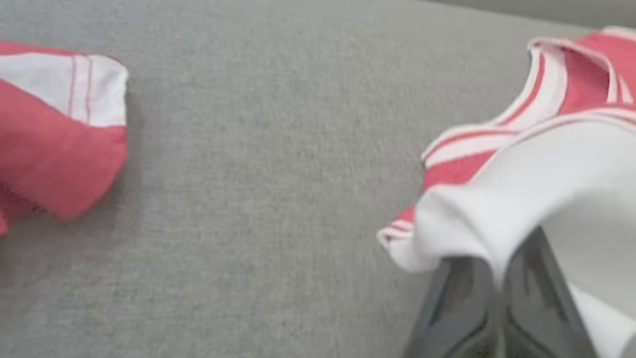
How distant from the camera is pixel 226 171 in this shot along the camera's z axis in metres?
0.227

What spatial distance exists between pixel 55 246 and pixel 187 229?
0.114ft

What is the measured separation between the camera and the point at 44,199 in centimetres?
19.2

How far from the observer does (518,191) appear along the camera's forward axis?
0.103 m

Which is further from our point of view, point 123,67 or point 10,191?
point 123,67

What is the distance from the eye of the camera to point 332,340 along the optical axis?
7.07 inches

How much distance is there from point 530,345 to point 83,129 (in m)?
0.165

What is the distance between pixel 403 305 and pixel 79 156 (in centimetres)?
10.3

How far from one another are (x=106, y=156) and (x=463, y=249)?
13.8cm

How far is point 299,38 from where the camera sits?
30.9cm

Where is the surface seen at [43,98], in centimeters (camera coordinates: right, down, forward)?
(-8.4, -2.6, 22.0)

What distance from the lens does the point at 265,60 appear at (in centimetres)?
28.6

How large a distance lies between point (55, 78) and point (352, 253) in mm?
115

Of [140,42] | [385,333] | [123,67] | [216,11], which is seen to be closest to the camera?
[385,333]

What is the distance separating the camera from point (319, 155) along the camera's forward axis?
23.8 centimetres

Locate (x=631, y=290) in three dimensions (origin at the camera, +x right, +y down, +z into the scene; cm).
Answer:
(6.4, 2.3, 11.2)

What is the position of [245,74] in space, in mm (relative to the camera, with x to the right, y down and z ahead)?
(-29, -45, 275)

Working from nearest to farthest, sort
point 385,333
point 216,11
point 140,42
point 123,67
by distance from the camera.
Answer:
1. point 385,333
2. point 123,67
3. point 140,42
4. point 216,11

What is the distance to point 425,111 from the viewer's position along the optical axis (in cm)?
26.8

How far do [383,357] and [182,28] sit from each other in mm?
191

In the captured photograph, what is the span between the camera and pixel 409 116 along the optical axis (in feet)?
0.864

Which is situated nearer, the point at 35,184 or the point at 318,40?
the point at 35,184
